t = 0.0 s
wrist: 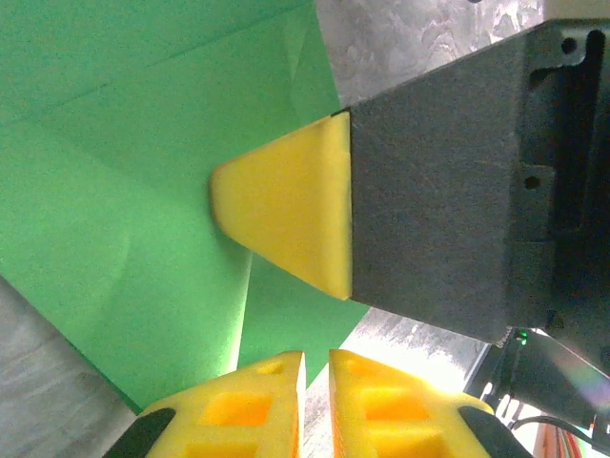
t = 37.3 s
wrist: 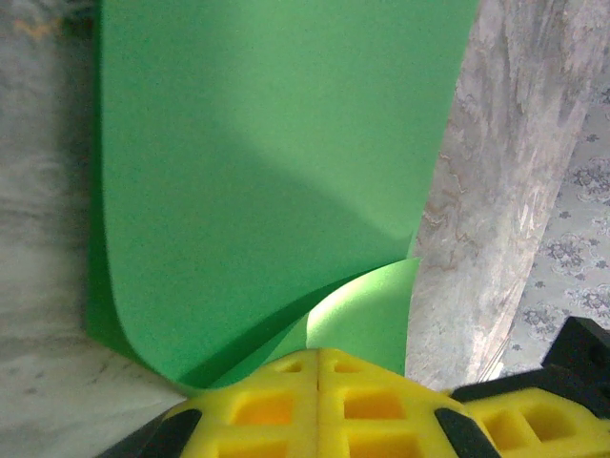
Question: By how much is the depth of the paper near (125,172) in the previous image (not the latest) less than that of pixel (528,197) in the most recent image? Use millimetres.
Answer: 228 mm.

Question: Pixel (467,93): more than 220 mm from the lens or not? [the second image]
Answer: No.

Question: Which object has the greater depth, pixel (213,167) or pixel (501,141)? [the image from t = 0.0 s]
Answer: Pixel (213,167).

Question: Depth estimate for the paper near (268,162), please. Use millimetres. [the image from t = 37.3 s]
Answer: 65 mm.

